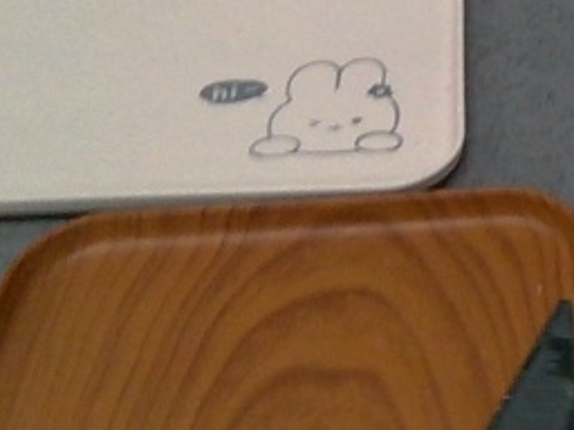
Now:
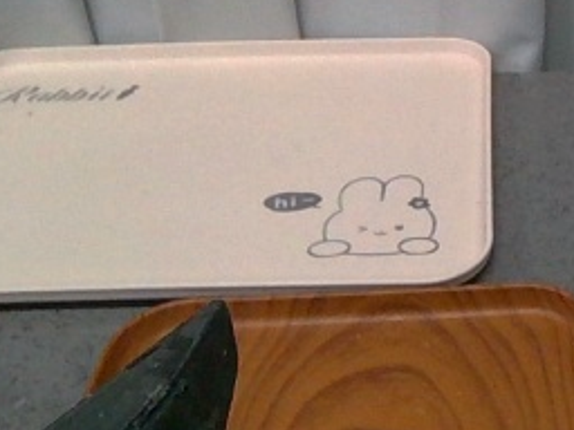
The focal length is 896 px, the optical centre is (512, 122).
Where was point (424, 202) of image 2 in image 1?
[386, 90]
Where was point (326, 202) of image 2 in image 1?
[272, 92]
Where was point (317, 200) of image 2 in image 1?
[262, 89]
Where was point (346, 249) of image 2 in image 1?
[295, 147]
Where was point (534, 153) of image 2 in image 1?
[514, 30]
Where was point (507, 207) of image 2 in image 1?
[483, 94]
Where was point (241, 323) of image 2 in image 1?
[168, 241]
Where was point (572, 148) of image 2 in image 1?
[558, 25]
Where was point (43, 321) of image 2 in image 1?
out of view
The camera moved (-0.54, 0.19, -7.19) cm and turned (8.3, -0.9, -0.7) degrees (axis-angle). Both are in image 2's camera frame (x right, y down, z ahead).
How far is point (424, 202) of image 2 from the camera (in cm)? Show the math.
Same point in image 1: (386, 90)
Lens distortion: small
Corrected for the turn = (386, 90) rotated by (-8.3, 0.9, 0.7) degrees = (399, 219)
Disparity in x = 399 - 424 = -25 px
Pixels from centre = 399 - 512 = -113 px
Depth = (focal length * move right - pixels from centre * move ahead) / disparity = (896 * (-0.54) - (-113) * (-7.19)) / (-25) = (-483.84 - 812.47) / (-25) = -1296.31 / (-25) = 51.9 cm
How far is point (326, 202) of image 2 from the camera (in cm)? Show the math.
Same point in image 1: (272, 92)
Lens distortion: small
Corrected for the turn = (272, 92) rotated by (-8.3, 0.9, 0.7) degrees = (285, 219)
Disparity in x = 285 - 326 = -41 px
Pixels from centre = 285 - 512 = -227 px
Depth = (focal length * move right - pixels from centre * move ahead) / disparity = (896 * (-0.54) - (-227) * (-7.19)) / (-41) = (-483.84 - 1632.13) / (-41) = -2115.97 / (-41) = 51.6 cm
